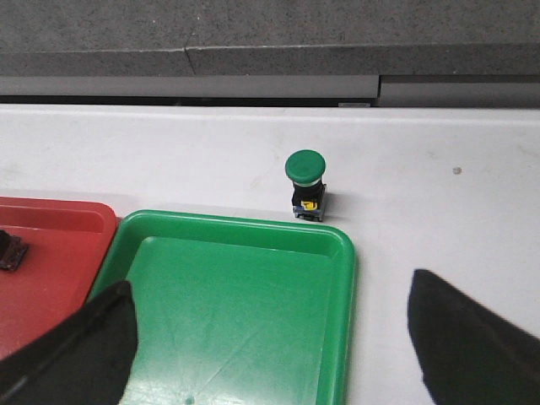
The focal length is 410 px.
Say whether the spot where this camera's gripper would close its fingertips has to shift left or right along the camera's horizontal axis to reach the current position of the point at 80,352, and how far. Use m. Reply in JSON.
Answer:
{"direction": "left", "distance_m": 0.041}

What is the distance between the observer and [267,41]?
0.469 meters

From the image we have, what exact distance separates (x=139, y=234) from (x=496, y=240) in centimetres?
36.0

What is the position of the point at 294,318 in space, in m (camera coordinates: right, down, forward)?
(0.024, 0.115, 0.382)

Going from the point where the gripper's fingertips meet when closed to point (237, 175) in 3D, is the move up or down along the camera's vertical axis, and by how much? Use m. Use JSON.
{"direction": "up", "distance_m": 0.053}

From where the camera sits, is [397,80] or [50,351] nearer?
[50,351]

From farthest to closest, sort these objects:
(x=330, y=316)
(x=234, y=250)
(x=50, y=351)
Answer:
(x=234, y=250) → (x=330, y=316) → (x=50, y=351)

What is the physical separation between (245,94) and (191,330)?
305mm

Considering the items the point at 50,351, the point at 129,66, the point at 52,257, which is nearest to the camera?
the point at 50,351

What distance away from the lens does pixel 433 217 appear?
1.376 ft

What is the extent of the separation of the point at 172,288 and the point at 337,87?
303 millimetres

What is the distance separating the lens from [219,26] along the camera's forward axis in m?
0.500

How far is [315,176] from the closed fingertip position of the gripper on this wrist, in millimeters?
269

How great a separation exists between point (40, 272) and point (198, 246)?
180mm

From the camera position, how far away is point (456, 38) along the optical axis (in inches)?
16.55

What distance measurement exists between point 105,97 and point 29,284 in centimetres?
28.2

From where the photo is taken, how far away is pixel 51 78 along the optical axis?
1.924ft

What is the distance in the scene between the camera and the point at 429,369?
4.11 inches

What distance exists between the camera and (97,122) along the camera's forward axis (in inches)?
23.08

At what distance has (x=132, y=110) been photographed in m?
0.589

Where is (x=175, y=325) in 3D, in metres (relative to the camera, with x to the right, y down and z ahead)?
(-0.088, 0.126, 0.397)

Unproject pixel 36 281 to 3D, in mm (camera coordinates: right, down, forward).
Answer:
(-250, 96, 454)

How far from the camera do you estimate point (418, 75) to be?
1.554ft

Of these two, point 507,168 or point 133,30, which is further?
point 133,30

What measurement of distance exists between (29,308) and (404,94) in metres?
0.480

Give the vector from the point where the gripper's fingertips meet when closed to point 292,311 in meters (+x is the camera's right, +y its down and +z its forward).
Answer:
(0.020, 0.078, 0.269)

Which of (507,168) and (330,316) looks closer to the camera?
(330,316)
